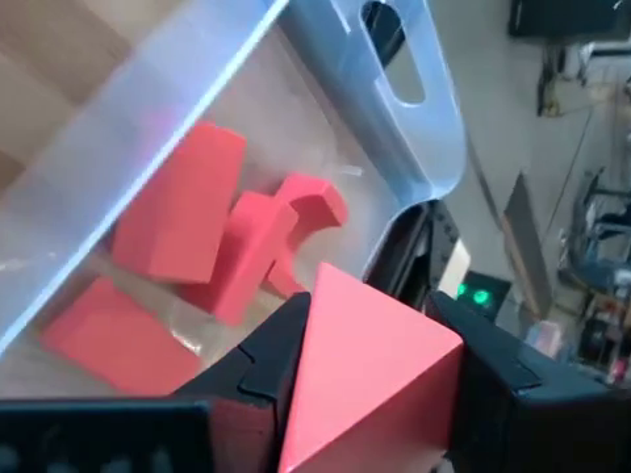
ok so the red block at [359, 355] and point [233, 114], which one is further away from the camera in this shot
point [233, 114]

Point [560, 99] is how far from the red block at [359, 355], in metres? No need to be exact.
4.40

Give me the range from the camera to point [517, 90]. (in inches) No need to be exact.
120

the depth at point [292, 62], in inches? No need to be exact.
9

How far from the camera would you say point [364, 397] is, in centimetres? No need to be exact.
6

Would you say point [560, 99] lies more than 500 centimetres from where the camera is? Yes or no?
No

